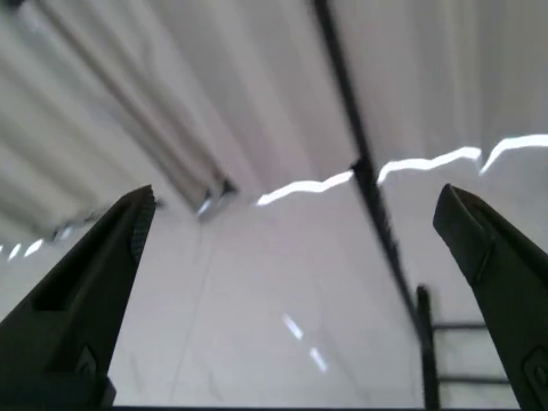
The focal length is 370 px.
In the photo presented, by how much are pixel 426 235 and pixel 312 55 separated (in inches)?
27.87

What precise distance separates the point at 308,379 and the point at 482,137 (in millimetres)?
1024

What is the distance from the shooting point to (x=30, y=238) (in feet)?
7.07

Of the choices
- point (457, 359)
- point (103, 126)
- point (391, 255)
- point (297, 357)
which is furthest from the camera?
point (103, 126)

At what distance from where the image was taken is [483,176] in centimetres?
133.2

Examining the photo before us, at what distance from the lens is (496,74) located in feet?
3.85

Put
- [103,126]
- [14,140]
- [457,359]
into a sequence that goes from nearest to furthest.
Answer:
[457,359], [103,126], [14,140]

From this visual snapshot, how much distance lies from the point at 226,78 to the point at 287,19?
28.8 centimetres

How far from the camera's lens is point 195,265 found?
5.240 ft

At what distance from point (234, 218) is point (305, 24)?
0.88 m

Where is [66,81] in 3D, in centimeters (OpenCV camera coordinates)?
(-75.7, -45.2, 132.5)

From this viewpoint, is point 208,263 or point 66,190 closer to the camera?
point 208,263

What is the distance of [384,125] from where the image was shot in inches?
54.24

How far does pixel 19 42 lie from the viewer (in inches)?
48.32

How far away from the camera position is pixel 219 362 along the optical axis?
1.26 meters

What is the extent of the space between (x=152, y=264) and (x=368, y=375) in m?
1.07

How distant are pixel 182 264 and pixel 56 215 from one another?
0.96m

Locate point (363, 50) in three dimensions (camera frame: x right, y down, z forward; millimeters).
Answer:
(280, -486, 1171)

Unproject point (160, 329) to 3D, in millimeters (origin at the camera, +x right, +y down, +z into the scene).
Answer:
(-449, 488, 1441)

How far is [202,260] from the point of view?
62.91 inches

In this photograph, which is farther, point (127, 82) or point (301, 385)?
point (127, 82)

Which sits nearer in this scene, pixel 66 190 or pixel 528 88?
pixel 528 88

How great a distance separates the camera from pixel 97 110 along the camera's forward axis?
4.533 feet
